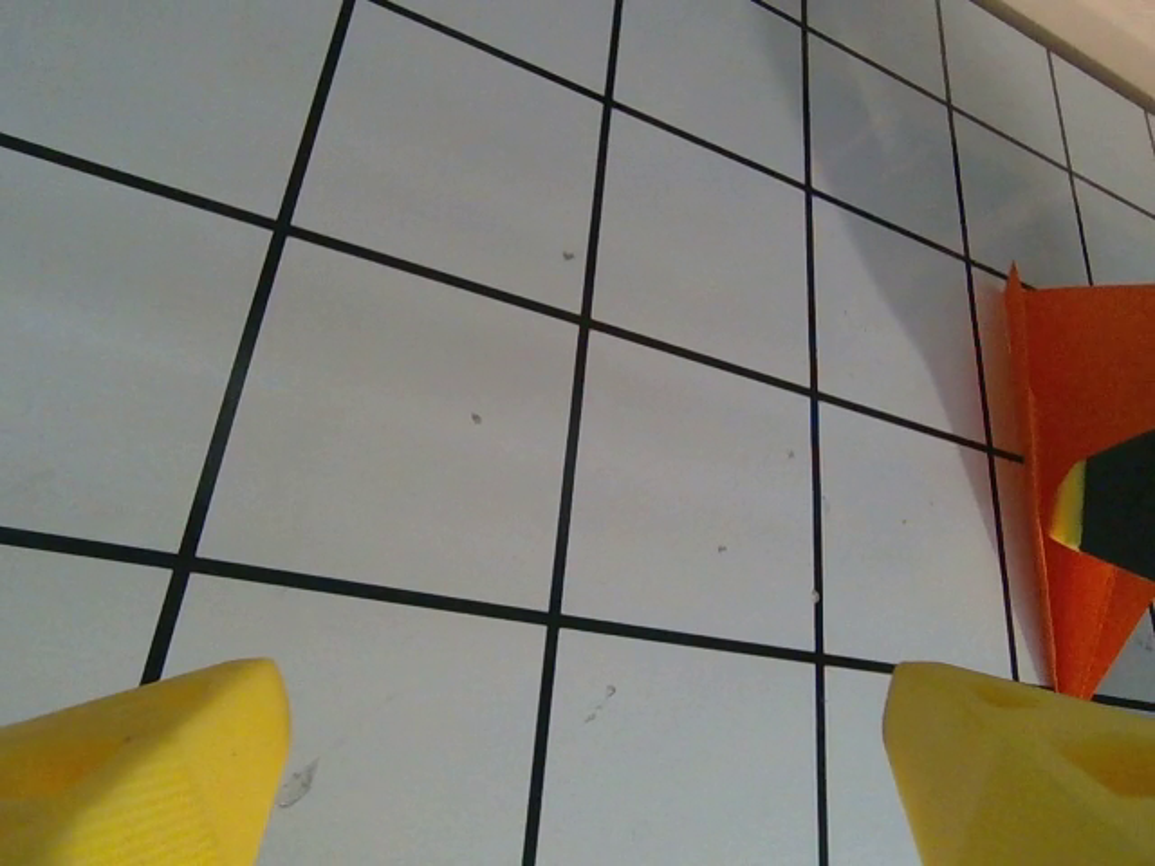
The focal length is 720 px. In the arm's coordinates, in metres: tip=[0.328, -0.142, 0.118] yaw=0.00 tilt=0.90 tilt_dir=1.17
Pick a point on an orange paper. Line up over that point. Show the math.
Orange paper: at (1080, 341)
Where the gripper would land: (399, 695)
Gap right in the picture ≈ 0.300 m
Gap up in the picture ≈ 0.155 m
Picture right, in the arm's axes = (cos(yaw), sin(yaw)) = (cos(0.00), sin(0.00)) = (1.000, 0.000)
Picture up, in the arm's axes = (-sin(yaw), cos(yaw)) = (0.000, 1.000)
Move = gap right · picture right + gap up · picture up = 0.300 · (1.000, 0.000) + 0.155 · (0.000, 1.000) = (0.300, 0.155) m
Target = tip + move = (0.328, -0.142) + (0.300, 0.155) = (0.628, 0.013) m
Distance to move = √(0.300² + 0.155²) = 0.338 m
Already lined up (within 0.02 m)? 0.338 ≥ 0.02, so no
